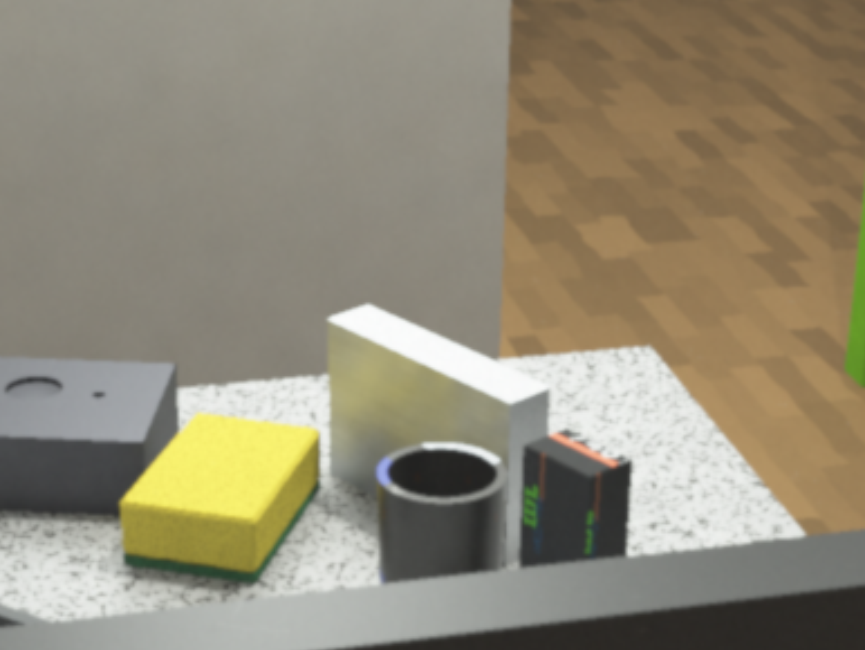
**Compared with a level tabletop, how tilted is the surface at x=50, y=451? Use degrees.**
89 deg

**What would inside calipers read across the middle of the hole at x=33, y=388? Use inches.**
1.1 in

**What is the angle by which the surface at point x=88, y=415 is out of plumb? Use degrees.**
90 deg

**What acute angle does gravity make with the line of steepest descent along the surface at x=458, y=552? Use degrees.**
1 deg

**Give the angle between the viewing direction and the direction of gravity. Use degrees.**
67 deg

